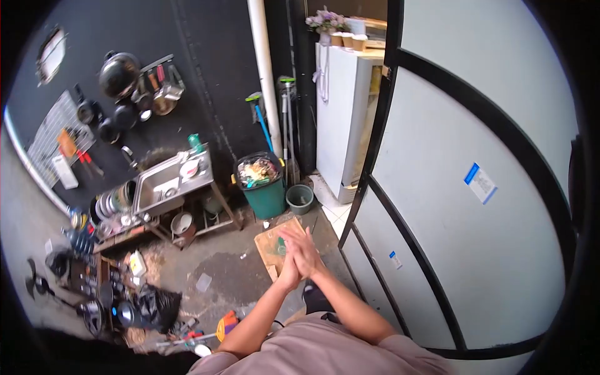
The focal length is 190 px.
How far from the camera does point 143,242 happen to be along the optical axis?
5.297ft

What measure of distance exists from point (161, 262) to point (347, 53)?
2372 millimetres

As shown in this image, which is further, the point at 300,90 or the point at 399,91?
the point at 300,90

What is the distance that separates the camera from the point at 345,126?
1.233 metres

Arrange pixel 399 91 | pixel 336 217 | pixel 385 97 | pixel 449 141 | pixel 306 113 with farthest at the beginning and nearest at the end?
pixel 336 217, pixel 306 113, pixel 385 97, pixel 399 91, pixel 449 141

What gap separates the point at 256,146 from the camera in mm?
1663

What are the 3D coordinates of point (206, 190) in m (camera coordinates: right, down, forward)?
(-0.730, 0.057, 1.560)

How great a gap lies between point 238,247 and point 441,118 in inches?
67.87

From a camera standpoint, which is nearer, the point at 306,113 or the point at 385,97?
the point at 385,97

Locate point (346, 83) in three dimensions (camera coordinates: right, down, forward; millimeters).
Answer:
(338, -604, 1009)

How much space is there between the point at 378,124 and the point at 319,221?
1262 mm

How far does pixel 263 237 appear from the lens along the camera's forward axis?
169.9cm

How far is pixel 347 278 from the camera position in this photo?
4.418ft

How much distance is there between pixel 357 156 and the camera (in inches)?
52.63

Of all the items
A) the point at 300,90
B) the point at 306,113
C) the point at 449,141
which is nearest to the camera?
the point at 449,141

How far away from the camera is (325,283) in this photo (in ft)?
1.403

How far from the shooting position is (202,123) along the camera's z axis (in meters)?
1.355

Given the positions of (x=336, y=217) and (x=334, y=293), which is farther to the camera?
(x=336, y=217)

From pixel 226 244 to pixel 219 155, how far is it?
2.728ft

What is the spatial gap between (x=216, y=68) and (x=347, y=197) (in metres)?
1.499

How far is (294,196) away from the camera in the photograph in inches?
72.41

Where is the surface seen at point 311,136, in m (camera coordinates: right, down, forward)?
(0.189, -0.428, 1.678)

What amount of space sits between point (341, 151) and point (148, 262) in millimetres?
2192
